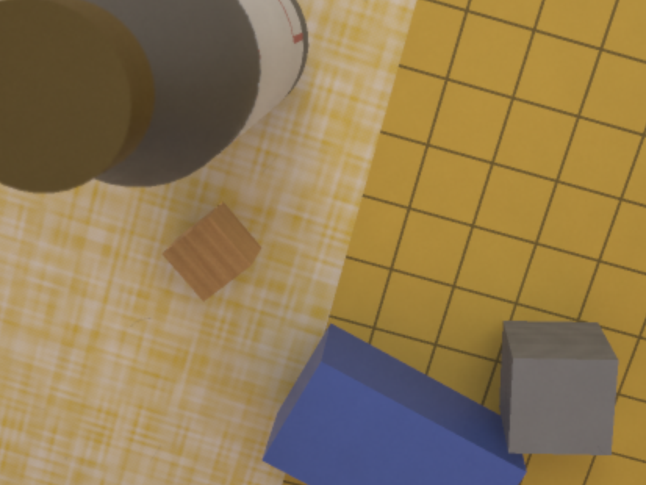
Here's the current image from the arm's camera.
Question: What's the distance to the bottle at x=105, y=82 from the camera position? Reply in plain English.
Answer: Looks like 13.9 centimetres.

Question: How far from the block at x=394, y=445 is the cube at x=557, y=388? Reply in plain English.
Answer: I get 5.4 centimetres.

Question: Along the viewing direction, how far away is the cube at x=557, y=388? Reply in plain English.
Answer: Its depth is about 27.5 centimetres.

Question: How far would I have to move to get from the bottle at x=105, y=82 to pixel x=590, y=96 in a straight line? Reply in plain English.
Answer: I'd say 18.7 centimetres.

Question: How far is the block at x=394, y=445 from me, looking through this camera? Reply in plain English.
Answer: Its depth is about 28.5 centimetres.

